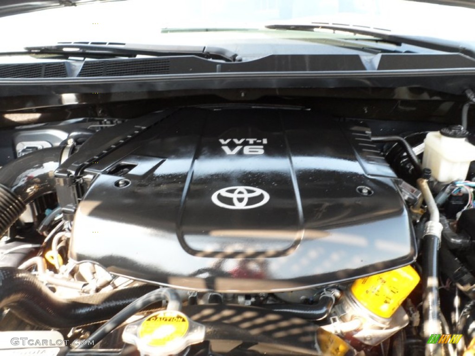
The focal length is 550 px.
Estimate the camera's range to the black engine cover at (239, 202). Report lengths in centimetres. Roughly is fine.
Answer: 96 centimetres from the camera.
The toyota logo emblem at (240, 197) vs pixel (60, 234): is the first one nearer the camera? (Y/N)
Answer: Y
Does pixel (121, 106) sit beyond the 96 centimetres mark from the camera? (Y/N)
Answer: Y
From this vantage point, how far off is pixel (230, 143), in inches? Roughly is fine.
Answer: Somewhere near 45 inches.
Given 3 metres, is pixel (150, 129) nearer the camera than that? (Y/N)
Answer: Y
